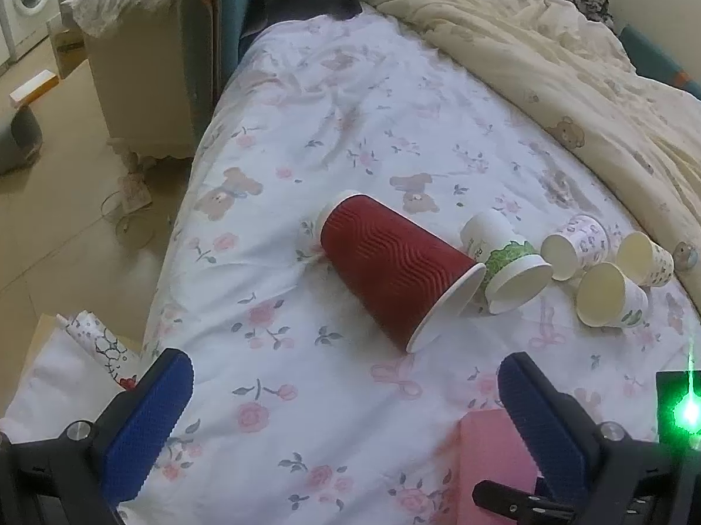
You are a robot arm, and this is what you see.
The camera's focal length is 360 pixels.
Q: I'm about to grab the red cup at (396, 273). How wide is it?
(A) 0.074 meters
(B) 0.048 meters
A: A
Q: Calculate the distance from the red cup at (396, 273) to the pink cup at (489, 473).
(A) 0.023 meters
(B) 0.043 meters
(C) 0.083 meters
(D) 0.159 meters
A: D
